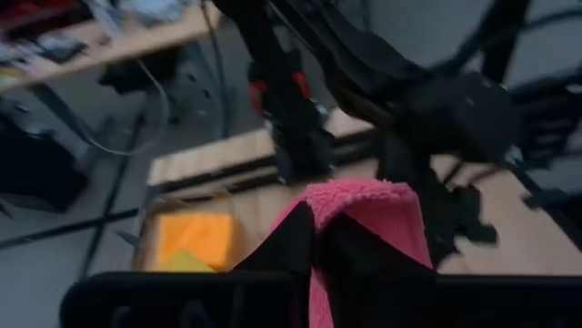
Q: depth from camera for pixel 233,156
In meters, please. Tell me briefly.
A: Looking through the camera, pixel 233,156 is about 0.720 meters away.
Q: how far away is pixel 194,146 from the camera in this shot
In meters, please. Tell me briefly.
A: Seen from the camera, pixel 194,146 lies at a depth of 2.186 meters.
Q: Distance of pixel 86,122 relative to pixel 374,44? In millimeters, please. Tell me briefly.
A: Measured in 3D, the distance from pixel 374,44 to pixel 86,122 is 3117 millimeters.
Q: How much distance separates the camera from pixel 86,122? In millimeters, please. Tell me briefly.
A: Pixel 86,122 lies at roughly 2688 millimeters from the camera.
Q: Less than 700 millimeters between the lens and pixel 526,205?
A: Yep
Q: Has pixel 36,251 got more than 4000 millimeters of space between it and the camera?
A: Nope
